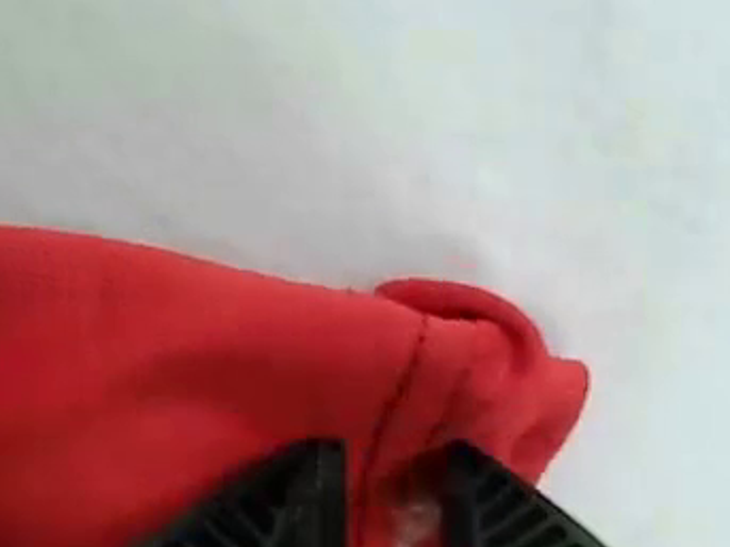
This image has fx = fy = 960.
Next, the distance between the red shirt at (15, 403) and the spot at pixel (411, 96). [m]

0.064 meters.

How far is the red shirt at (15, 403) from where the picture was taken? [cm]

12.3 centimeters.

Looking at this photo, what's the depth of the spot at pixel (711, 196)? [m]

0.124 meters.

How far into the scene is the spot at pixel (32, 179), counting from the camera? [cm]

13.0 centimeters.

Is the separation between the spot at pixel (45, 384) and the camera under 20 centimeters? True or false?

True.

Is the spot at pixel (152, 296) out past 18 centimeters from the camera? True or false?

False.

